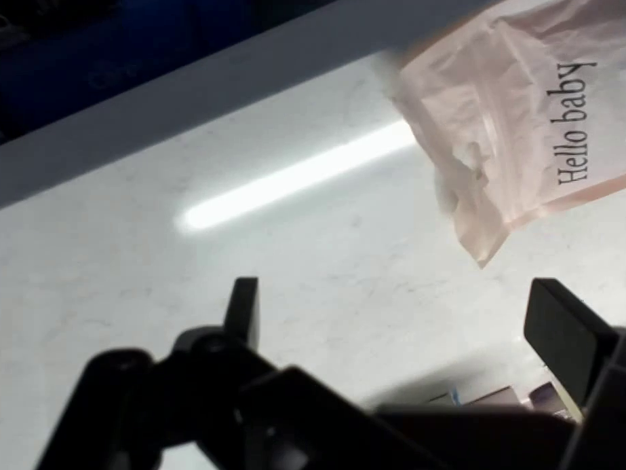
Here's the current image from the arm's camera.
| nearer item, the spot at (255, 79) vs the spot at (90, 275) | The spot at (255, 79). |
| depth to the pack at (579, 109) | 24.3 centimetres. |
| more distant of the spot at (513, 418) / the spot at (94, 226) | The spot at (94, 226). |
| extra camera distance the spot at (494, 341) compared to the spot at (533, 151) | 22.4 centimetres. |
